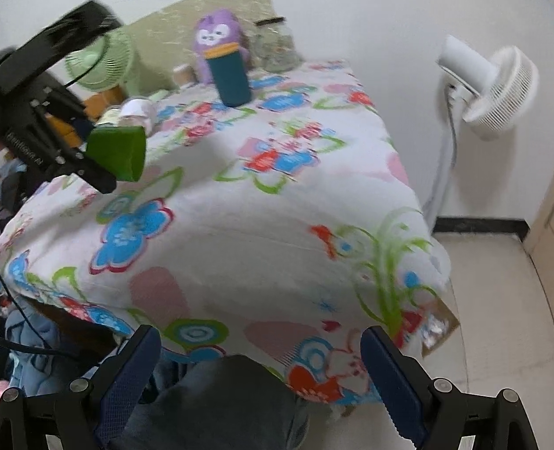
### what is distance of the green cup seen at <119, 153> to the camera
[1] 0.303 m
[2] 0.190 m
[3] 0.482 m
2

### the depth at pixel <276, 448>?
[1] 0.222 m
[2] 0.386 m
1

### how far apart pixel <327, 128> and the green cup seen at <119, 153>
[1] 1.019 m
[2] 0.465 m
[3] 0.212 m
3

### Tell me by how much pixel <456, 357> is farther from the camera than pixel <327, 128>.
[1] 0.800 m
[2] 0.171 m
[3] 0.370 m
3

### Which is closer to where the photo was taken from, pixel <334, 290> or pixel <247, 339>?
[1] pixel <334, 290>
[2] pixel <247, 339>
1

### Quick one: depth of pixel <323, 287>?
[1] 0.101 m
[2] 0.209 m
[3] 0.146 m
3

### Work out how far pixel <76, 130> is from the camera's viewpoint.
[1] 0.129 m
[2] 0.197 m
2

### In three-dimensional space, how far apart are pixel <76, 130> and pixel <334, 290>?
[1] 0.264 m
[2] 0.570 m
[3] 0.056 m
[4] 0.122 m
1

